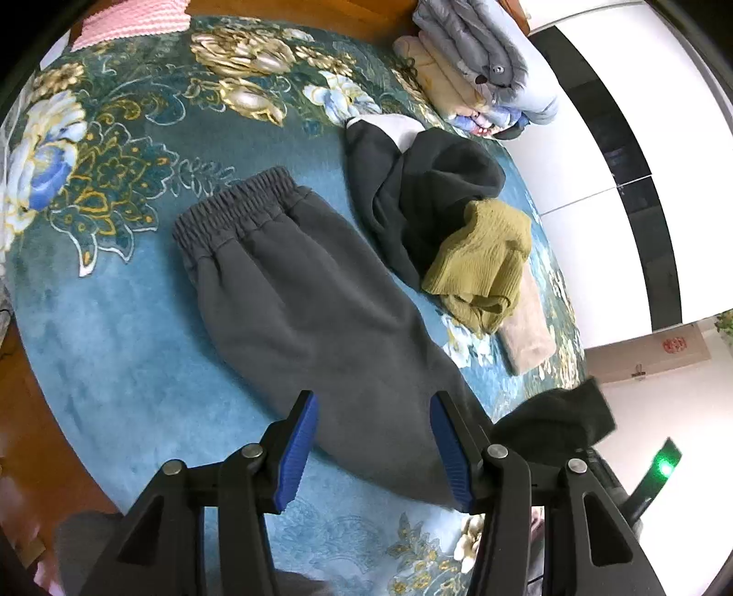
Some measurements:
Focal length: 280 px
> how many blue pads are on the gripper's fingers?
there are two blue pads in view.
> Farther one, the teal bedspread at (137, 358) or the olive-green knit at (481, 261)? Reply in plain English.
Looks like the olive-green knit.
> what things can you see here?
there's a floral bedspread, dark grey pants, a black garment, a mustard knit, a folded beige cloth, a stack of folded bedding, a pink and white cloth and white cabinets.
> Which is nearer in depth, the spot at pixel (477, 147) or the spot at pixel (597, 323)? Reply in plain English.
Going with the spot at pixel (477, 147).
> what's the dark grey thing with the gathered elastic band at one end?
it looks like a pair of pants laid out on the bed.
> how far away is the beige cloth at (526, 334) from the camera in this shot
Reply in plain English.
Around 56.3 centimetres.
